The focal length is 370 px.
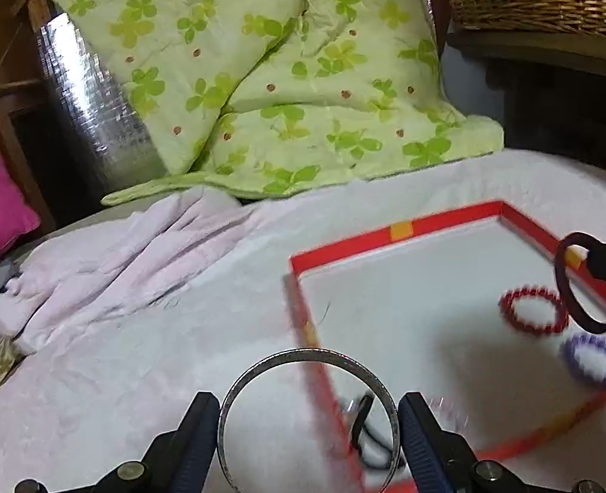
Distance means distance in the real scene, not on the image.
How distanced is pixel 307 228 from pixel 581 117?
848 millimetres

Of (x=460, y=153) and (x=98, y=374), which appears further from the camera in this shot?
(x=460, y=153)

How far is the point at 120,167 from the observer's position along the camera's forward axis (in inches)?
35.14

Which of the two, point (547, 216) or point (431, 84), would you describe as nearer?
point (547, 216)

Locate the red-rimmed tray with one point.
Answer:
(396, 233)

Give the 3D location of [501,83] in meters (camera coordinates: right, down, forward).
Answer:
(0.593, -0.522, 0.931)

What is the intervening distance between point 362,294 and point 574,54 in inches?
24.16

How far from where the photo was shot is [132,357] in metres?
0.356

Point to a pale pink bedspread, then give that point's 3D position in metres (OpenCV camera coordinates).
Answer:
(126, 373), at (-0.184, 0.126, 0.332)

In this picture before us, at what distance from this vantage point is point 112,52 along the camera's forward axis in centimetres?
71.8

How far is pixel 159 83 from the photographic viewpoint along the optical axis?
755mm

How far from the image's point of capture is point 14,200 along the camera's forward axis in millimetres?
552

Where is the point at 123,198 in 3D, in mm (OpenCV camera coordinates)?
(-346, -104, 655)

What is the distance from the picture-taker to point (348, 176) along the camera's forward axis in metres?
0.628

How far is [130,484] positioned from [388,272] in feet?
1.072

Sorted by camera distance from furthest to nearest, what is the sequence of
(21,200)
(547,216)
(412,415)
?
(21,200) → (547,216) → (412,415)

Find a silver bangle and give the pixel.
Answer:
[244, 380]

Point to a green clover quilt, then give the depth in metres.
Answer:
(258,44), 0.740 metres

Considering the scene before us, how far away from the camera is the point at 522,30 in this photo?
56.0cm

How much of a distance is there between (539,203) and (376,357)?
35.4 centimetres

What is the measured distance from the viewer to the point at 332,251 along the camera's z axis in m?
0.389
